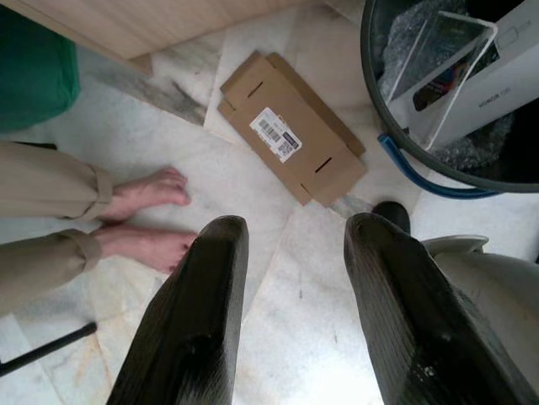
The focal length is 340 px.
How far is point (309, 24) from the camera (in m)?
0.61
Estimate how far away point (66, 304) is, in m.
0.79
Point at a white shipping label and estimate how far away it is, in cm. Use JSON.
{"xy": [268, 126], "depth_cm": 62.8}
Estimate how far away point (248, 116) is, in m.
0.64
